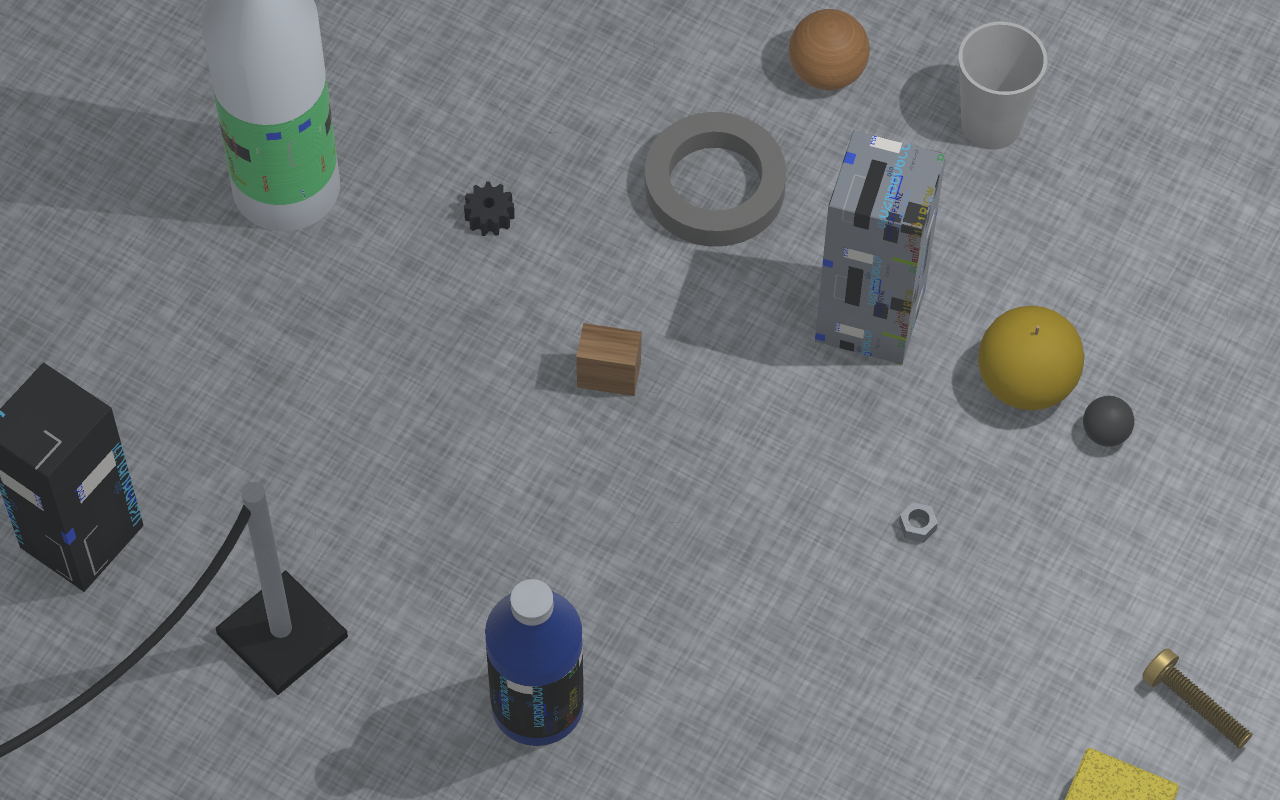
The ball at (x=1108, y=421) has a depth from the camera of 2.6m.
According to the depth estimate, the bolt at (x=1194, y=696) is 2.5m from the camera.
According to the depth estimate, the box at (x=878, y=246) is 2.5m from the camera.
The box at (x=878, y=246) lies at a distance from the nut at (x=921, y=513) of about 0.2m.
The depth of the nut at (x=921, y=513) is 2.6m.
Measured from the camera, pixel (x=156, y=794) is 2.5m away.
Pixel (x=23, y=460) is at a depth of 2.4m.
